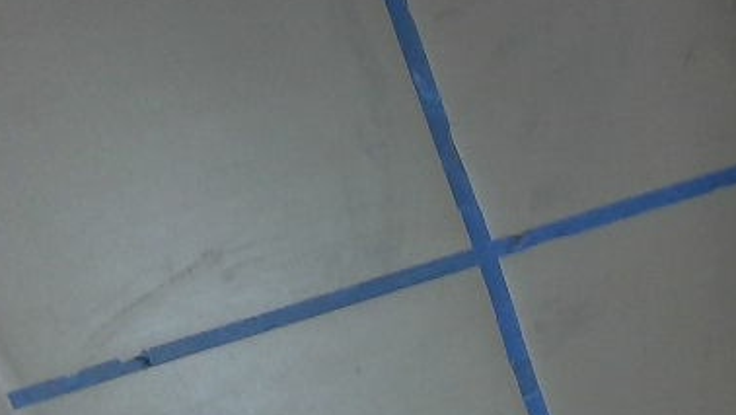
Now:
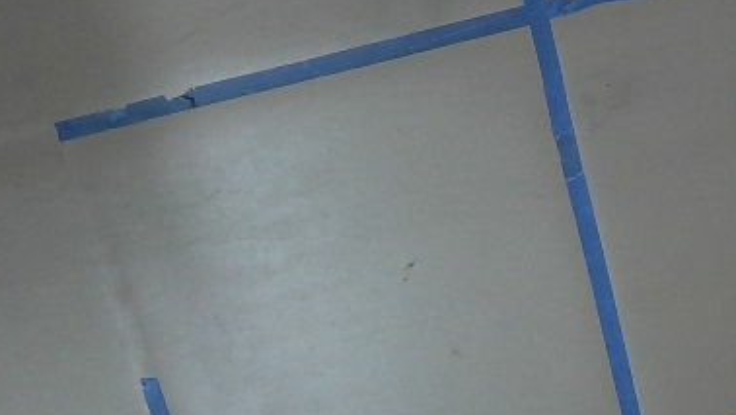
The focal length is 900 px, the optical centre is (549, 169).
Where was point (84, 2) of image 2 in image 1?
[25, 281]
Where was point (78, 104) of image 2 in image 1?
[30, 375]
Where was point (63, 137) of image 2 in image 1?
[16, 405]
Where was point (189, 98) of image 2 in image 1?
[144, 359]
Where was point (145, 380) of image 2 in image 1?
out of view
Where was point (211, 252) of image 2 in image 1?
out of view
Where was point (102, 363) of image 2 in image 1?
out of view
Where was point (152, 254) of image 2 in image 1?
out of view
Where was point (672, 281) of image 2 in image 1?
out of view
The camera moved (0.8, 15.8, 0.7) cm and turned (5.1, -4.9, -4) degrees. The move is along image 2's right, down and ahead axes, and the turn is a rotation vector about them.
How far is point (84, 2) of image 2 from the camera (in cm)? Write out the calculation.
Same point in image 1: (25, 281)
Lens distortion: small
Corrected for the turn = (25, 281) rotated by (-5.1, 4.9, 4) degrees = (108, 323)
Shift in y = 323 - 2 = 321 px
Pixels from centre = 323 - 169 = 154 px
Depth = (focal length · move down - pixels from centre · move ahead) / shift = (900 · 15.8 - 154 · 0.7) / 321 = (14220 - 107.8) / 321 = 14112.2 / 321 = 44.0 cm
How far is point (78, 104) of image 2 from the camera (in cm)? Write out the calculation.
Same point in image 1: (30, 375)
Lens distortion: small
Corrected for the turn = (30, 375) rotated by (-5.1, 4.9, 4) degrees = (103, 416)
Shift in y = 416 - 104 = 312 px
Pixels from centre = 416 - 169 = 247 px
Depth = (focal length · move down - pixels from centre · move ahead) / shift = (900 · 15.8 - 247 · 0.7) / 312 = (14220 - 172.9) / 312 = 14047.1 / 312 = 45.0 cm
